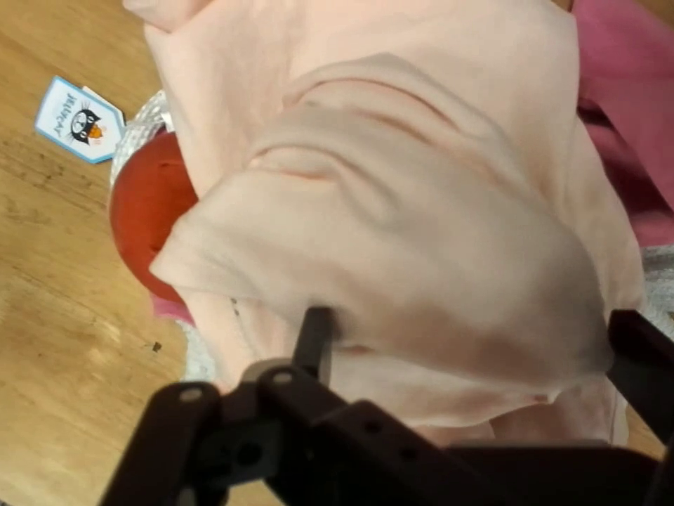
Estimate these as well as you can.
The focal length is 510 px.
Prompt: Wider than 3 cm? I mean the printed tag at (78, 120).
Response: Yes.

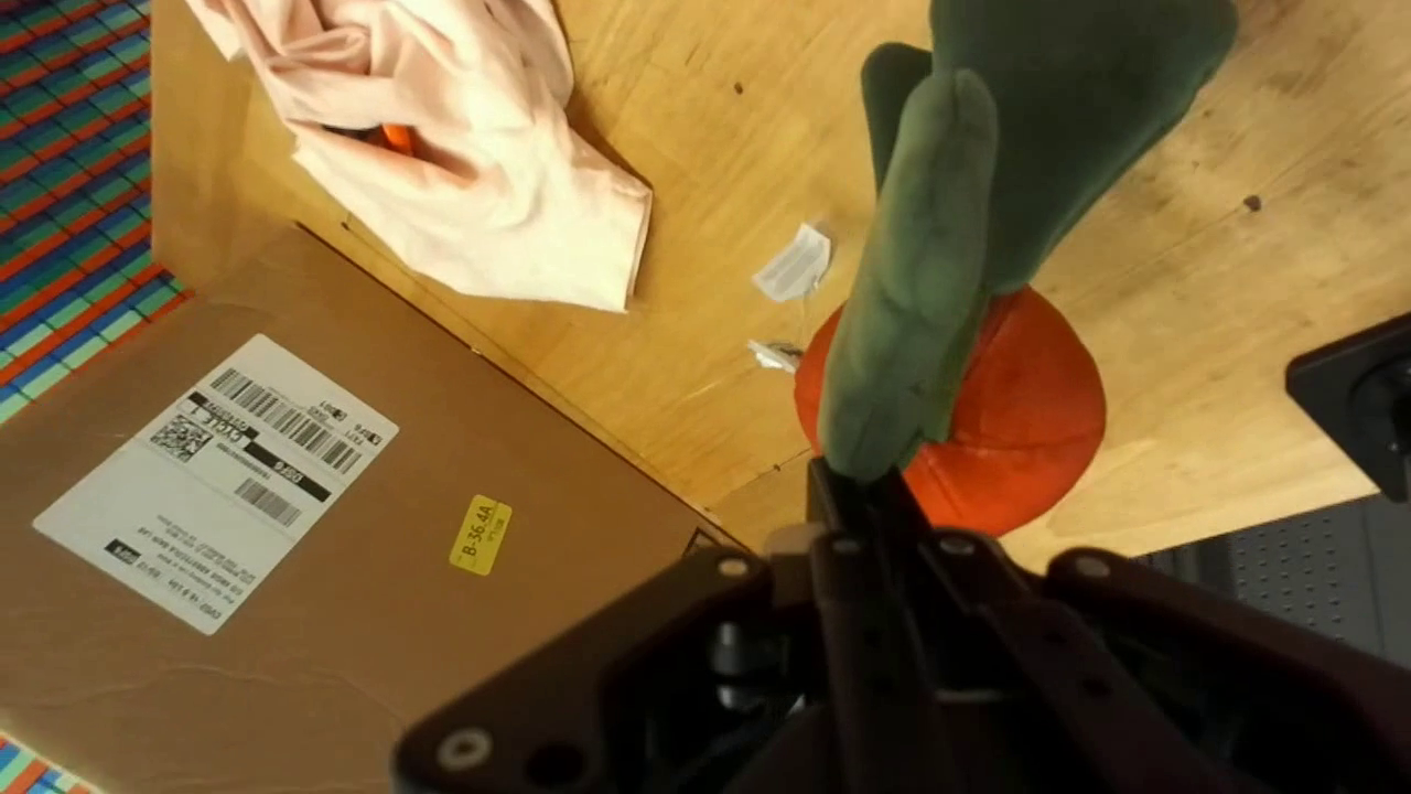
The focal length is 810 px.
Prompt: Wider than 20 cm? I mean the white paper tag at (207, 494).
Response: No.

